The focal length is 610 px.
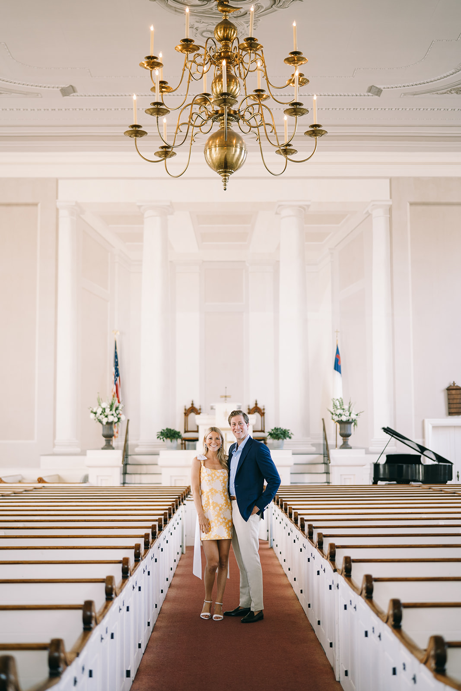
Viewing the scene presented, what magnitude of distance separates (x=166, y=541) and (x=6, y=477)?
6.87m

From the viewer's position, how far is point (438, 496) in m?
6.83

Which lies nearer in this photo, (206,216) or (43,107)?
(43,107)

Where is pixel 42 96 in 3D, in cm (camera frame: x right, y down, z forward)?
(-323, -428, 1045)

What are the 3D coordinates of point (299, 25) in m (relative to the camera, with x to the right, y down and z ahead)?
(0.96, -4.43, 8.43)

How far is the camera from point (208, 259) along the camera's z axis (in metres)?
17.3

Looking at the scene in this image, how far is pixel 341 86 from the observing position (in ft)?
33.2

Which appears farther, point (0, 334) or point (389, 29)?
point (0, 334)

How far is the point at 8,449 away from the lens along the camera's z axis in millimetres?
12016

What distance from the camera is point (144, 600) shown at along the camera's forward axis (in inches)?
156

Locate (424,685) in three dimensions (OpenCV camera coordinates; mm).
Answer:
(643, 1124, 2016)

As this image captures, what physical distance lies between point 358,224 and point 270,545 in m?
8.59

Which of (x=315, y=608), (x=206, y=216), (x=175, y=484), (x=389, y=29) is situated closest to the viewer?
(x=315, y=608)

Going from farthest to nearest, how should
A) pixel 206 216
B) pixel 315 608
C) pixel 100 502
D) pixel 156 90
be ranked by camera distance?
pixel 206 216
pixel 100 502
pixel 156 90
pixel 315 608

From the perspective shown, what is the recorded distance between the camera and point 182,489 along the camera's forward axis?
27.5 ft

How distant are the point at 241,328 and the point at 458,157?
7195 millimetres

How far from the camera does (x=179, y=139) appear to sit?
11.9 m

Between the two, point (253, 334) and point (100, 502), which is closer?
point (100, 502)

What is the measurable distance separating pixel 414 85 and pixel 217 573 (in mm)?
8781

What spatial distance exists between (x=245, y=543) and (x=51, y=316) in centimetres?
909

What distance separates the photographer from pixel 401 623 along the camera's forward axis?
2.38 meters

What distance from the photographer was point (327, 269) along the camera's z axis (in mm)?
16594

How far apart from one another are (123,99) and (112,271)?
20.4ft
